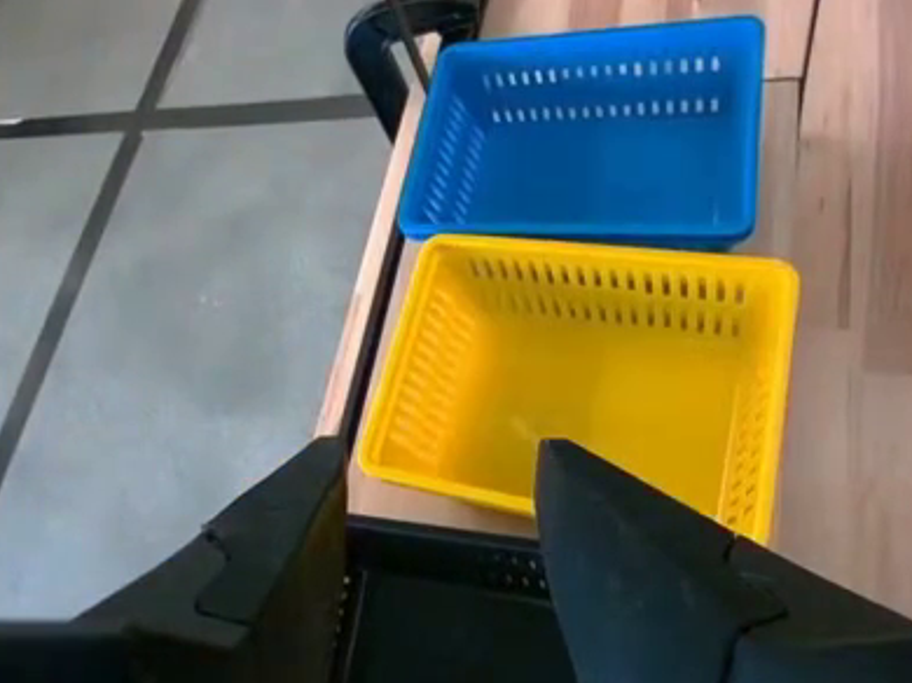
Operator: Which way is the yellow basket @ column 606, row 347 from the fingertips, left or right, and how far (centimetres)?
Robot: Best guess: 9.4 centimetres to the right.
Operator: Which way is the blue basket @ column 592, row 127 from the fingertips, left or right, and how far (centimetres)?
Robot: Best guess: 10.0 centimetres to the right.
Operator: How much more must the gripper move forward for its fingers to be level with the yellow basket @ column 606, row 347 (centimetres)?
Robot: Around 24.5 centimetres to go.
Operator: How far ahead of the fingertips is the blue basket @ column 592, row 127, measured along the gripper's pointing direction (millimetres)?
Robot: Around 328 millimetres forward.
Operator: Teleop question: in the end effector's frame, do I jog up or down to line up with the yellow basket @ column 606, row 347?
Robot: The gripper should go down.
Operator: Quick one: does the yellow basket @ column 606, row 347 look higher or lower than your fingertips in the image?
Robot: In the image, the yellow basket @ column 606, row 347 appears higher than the fingertips.
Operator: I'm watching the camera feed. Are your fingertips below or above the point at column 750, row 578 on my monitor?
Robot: In the image, the fingertips are above the point at column 750, row 578.
